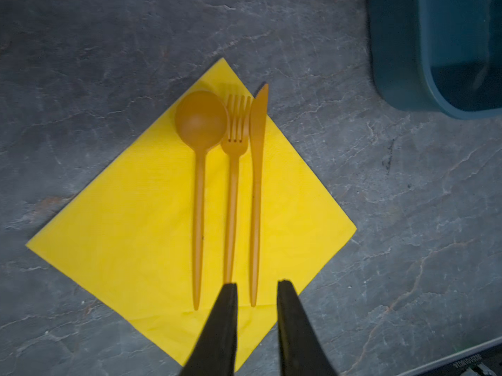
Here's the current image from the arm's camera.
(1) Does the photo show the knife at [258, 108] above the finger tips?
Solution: Yes.
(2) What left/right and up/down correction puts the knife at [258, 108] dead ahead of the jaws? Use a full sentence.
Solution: To aim the arm at the knife, jog it 8 millimeters to the right and 35 millimeters up.
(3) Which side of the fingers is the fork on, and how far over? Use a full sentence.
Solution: The lateral offset of the fork from the gripper fingertips is 12 millimeters to the left.
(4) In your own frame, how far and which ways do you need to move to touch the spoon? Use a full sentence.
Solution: The three-part move needed to put the fingertips on the spoon is 36 millimeters to the left, 40 millimeters up and 116 millimeters forward.
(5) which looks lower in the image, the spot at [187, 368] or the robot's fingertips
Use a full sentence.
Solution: The spot at [187, 368] is lower in the image.
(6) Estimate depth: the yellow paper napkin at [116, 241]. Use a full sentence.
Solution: The camera sees the yellow paper napkin at a depth of 192 millimeters.
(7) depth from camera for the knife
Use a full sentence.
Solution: The distance between the lens and the knife is 205 millimeters.
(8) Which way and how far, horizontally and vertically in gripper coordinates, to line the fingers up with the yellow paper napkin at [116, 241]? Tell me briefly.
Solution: Go 109 millimeters to the left and 52 millimeters down.
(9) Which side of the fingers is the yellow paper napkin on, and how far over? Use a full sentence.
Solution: Compared with the fingertips, the yellow paper napkin sits off to the side by 109 millimeters to the left.
